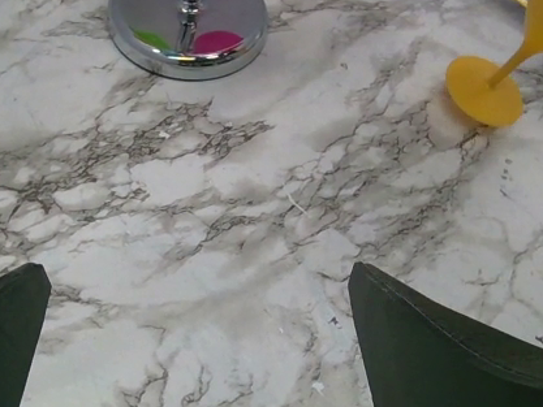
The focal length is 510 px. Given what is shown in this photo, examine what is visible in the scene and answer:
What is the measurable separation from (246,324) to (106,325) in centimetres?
9.4

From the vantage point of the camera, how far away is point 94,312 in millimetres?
330

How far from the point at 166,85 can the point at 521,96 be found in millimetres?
336

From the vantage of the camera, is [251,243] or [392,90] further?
[392,90]

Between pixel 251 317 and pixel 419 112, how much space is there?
24.9 centimetres

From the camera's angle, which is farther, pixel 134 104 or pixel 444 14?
pixel 444 14

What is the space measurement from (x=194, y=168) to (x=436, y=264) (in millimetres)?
200

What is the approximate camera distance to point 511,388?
0.071m

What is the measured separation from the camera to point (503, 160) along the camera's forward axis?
1.524 feet

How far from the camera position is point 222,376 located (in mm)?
328

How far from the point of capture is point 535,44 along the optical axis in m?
0.397

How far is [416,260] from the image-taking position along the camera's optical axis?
0.398 m

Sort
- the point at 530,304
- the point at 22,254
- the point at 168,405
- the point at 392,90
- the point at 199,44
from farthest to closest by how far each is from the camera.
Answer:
1. the point at 392,90
2. the point at 199,44
3. the point at 530,304
4. the point at 22,254
5. the point at 168,405

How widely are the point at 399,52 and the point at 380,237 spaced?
0.205m

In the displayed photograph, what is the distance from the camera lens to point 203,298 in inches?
13.81

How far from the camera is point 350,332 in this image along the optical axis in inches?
14.19

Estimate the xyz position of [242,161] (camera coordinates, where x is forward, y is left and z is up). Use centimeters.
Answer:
(41.1, 2.4, 3.3)

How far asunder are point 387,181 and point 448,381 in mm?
350

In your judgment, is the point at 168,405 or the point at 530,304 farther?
the point at 530,304

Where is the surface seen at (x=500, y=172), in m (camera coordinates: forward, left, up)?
(0.457, -0.195, 0.027)

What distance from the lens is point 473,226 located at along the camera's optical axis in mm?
424

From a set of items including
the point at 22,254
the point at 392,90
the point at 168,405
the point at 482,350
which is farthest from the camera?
the point at 392,90

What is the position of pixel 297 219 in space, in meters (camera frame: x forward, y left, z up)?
(0.396, -0.019, -0.012)
